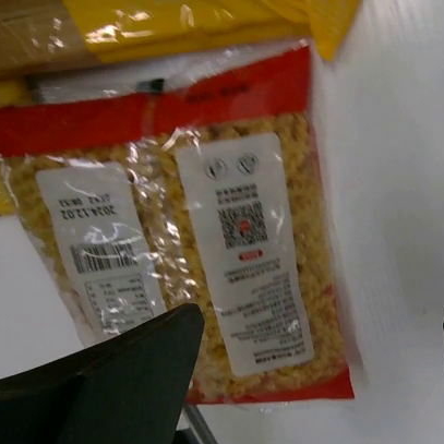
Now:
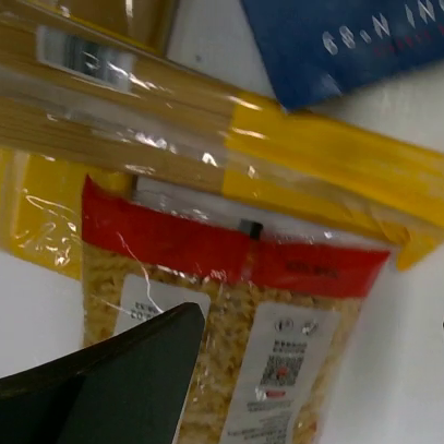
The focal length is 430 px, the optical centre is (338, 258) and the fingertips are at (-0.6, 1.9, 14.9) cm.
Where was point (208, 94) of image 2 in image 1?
out of view
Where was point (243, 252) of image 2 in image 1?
[143, 108]
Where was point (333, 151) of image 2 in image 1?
out of view
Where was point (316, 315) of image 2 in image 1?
[249, 146]
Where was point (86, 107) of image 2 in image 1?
out of view
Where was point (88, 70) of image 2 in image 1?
out of view
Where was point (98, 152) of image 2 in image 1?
out of view
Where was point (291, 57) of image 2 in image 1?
out of view
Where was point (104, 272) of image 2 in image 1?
[22, 185]
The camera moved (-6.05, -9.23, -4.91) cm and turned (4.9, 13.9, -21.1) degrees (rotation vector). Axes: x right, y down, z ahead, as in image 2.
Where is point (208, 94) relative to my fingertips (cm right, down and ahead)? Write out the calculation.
Match in image 1: out of view, so can't triangulate
Estimated depth ≈ 19.7 cm
Right of the camera = (x - centre x) × depth / focal length = (208 - 338) × 19.7 / 430 = -6.0 cm
Down from the camera = (y - centre y) × depth / focal length = (94 - 258) × 19.7 / 430 = -7.5 cm
Offset = (right, down, depth) - fingertips = (-6.0, -7.5, 19.7) - (-0.6, 1.9, 14.9) = (-5.4, -9.4, 4.8) cm
Between the fingers? no
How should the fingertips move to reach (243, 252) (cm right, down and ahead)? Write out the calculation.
Match in image 1: (143, 108)
Lens distortion: small
With the camera's turn undone = (143, 108) rotated by (-4.9, -13.9, 21.1) degrees = (84, 45)
Parallax in y = 45 - 252 = -207 px
Pixels from centre = 45 - 258 = -213 px
Depth = (focal length × move down - pixels from centre × move ahead) / parallax = (430 × (-9.23) - (-213) × (-4.91)) / (-207) = (-3968.9 - 1045.83) / (-207) = -5014.73 / (-207) = 24.2 cm
Right of the camera = (x - centre x) × depth / focal length = (243 - 338) × 24.2 / 430 = -5.3 cm
Down from the camera = (y - centre y) × depth / focal length = (252 - 258) × 24.2 / 430 = -0.3 cm
Offset = (right, down, depth) - fingertips = (-5.3, -0.3, 24.2) - (-0.6, 1.9, 14.9) = (-4.7, -2.2, 9.3) cm
Between the fingers? no
